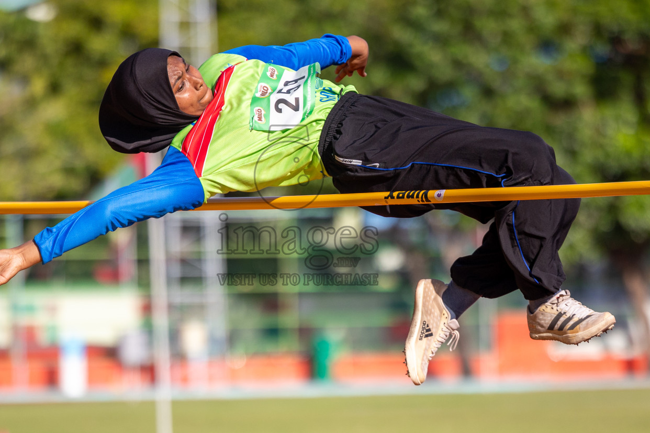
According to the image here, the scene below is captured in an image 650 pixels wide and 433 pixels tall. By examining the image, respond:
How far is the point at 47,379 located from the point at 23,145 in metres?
4.86

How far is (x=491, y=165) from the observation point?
21.2ft

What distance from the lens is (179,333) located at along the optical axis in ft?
123

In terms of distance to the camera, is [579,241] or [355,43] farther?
[579,241]

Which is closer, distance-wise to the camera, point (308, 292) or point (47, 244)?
point (47, 244)

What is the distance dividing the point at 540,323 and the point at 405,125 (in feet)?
2.97

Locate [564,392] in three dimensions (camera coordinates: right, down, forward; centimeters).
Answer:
(455, 334, 3394)

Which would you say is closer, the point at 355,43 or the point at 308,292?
the point at 355,43

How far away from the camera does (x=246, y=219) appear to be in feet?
115

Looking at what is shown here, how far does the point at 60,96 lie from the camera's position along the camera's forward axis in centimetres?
3990

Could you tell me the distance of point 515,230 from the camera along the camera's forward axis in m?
6.47

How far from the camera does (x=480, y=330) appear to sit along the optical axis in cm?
3835

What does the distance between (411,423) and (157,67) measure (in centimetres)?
1966

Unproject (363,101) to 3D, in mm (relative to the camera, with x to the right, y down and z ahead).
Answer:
(152, -454, 7024)

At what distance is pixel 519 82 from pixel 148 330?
30.6 feet

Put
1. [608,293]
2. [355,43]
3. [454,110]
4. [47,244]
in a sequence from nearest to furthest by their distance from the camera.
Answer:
[47,244]
[355,43]
[454,110]
[608,293]

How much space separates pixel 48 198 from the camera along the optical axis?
128ft

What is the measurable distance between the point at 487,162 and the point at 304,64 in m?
1.28

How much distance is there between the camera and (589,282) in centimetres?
4108

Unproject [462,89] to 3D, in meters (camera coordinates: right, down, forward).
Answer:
(2.66, -2.45, 34.37)

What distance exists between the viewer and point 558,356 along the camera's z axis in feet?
132

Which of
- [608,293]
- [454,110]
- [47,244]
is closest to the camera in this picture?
[47,244]

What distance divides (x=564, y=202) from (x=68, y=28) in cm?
3569
